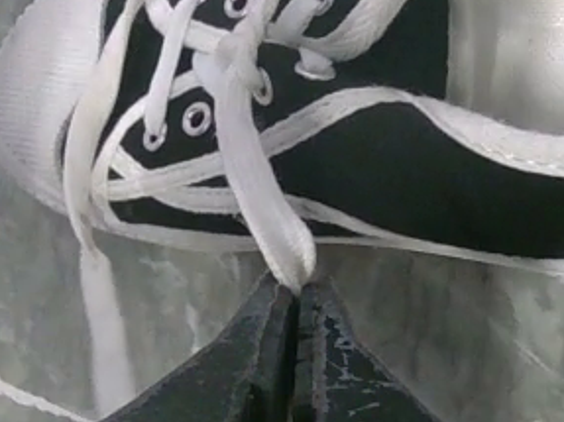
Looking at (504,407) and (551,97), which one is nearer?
(551,97)

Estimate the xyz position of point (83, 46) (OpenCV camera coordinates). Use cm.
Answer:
(-5.7, -4.8, 24.9)

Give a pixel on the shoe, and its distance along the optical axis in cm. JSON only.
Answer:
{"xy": [451, 161], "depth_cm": 15.8}

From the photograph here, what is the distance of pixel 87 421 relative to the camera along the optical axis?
0.273 m

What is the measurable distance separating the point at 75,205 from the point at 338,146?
0.313ft

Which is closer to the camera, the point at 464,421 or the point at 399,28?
the point at 399,28

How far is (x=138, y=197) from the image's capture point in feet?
0.731

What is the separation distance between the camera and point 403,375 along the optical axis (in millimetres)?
226

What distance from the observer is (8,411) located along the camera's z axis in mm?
288

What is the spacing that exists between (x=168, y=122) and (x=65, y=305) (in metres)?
0.097

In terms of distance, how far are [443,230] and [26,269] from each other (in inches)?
6.91

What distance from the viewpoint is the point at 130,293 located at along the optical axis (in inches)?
10.79

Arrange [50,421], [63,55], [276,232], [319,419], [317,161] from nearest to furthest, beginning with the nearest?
[319,419] < [276,232] < [317,161] < [63,55] < [50,421]

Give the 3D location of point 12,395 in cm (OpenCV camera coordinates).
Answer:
(-8.9, 6.1, 28.9)

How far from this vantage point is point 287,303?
0.131 m

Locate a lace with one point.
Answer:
(270, 220)

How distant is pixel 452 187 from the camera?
0.160 m

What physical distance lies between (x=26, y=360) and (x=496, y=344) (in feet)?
0.520

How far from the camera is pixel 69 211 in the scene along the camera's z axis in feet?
0.786
